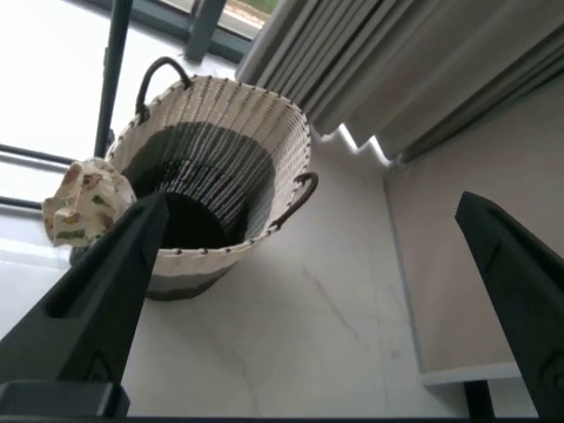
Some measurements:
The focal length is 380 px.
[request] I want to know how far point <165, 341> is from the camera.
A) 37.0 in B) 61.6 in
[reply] A
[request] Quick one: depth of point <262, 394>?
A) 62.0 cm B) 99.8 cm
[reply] B
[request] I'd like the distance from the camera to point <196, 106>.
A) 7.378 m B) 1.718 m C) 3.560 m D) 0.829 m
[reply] D
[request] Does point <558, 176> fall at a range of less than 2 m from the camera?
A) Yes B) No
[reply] A
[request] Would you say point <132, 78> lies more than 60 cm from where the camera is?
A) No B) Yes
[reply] B
